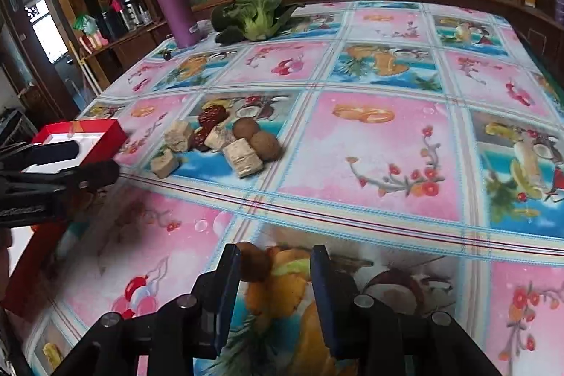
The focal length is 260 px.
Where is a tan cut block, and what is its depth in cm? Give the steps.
Position in the image: (239, 153)
Edge pixels: (231, 143), (253, 173)
Size in the image = sqrt((253 - 231)^2 + (173 - 143)^2) = 37 px
Physical size ≈ 2.7 cm
Distance = focal length * physical size / size in the image = 260 * 2.7 / 37 = 19.0 cm
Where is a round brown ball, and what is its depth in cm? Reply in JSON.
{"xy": [265, 144], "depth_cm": 19.1}
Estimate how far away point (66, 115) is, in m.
2.696
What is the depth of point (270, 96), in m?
0.265
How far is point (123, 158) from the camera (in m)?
0.264
